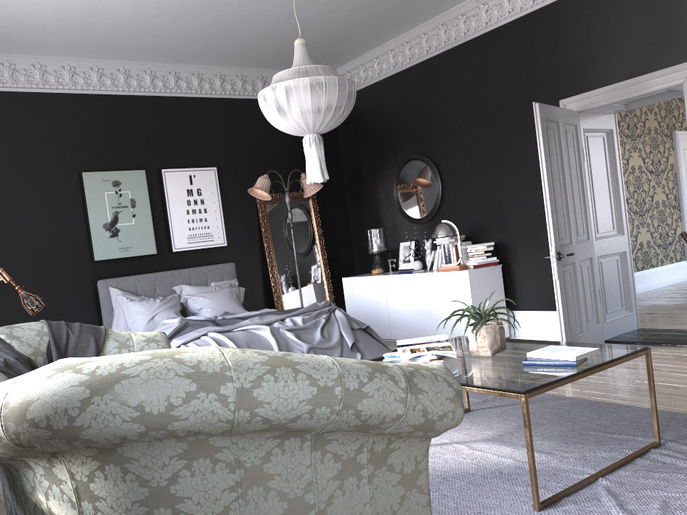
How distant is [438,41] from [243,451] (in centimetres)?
712

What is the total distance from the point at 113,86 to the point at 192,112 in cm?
105

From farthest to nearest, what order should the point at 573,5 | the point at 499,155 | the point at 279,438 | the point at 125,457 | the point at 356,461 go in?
the point at 499,155 → the point at 573,5 → the point at 356,461 → the point at 279,438 → the point at 125,457

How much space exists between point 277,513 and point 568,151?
5375mm

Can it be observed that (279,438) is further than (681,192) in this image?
No

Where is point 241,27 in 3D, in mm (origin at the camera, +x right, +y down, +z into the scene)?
(-1149, -2582, 7296)

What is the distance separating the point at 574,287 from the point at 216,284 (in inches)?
173

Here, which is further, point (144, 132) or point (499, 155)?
point (144, 132)

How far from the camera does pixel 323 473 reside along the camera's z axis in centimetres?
184

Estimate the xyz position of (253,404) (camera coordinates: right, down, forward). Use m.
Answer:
(-0.22, 0.36, 1.54)

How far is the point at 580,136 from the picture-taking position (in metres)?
6.53

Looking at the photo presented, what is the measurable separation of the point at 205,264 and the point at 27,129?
2.61 meters

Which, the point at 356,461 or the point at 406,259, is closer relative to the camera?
the point at 356,461

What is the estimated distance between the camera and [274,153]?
9166mm

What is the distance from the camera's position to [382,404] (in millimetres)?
1732

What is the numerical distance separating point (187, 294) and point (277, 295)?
137cm

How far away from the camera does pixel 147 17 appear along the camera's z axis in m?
6.64

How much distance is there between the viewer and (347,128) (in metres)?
9.65

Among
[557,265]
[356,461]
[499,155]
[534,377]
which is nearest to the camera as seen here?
[356,461]

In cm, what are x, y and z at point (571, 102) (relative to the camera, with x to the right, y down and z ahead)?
(231, -157, 659)

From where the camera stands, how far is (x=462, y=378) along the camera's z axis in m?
3.37

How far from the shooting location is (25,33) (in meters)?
6.62

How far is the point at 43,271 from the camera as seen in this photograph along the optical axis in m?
7.29
